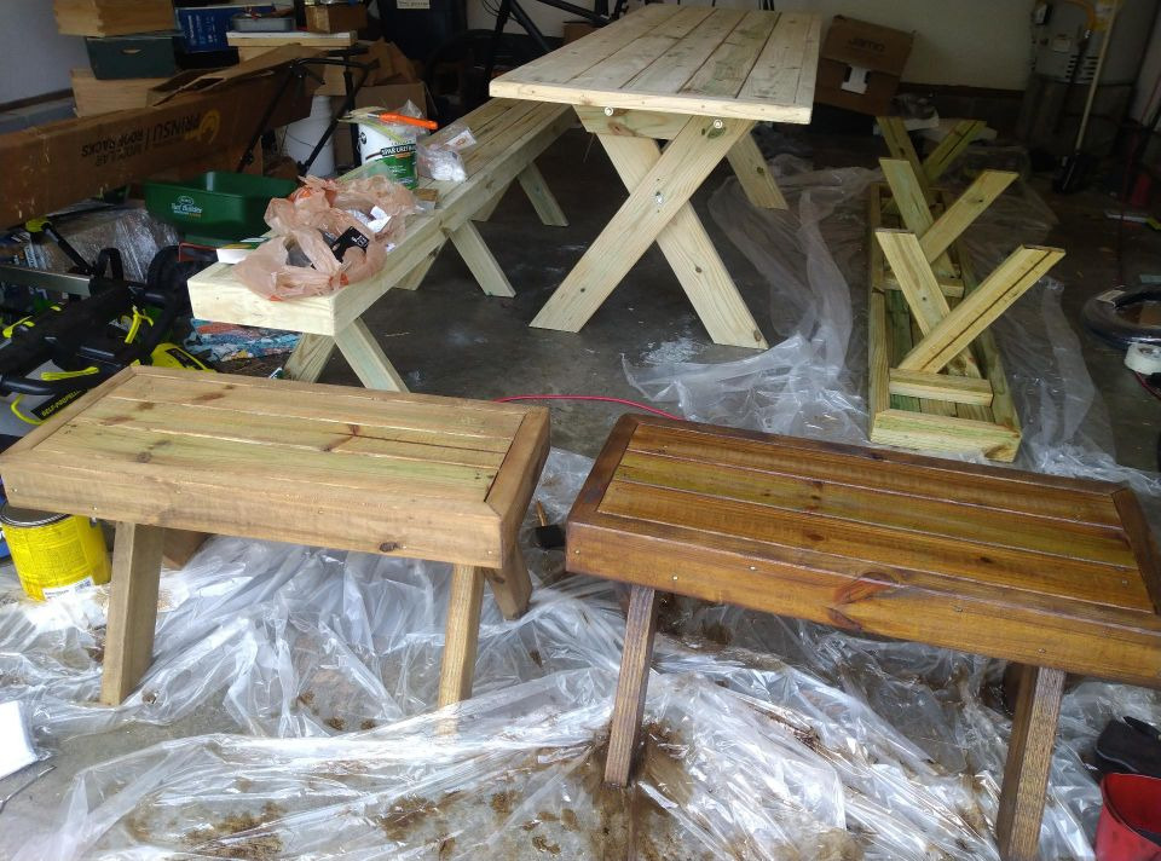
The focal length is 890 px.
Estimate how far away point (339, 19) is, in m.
4.801
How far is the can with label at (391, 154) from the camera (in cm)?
238.9
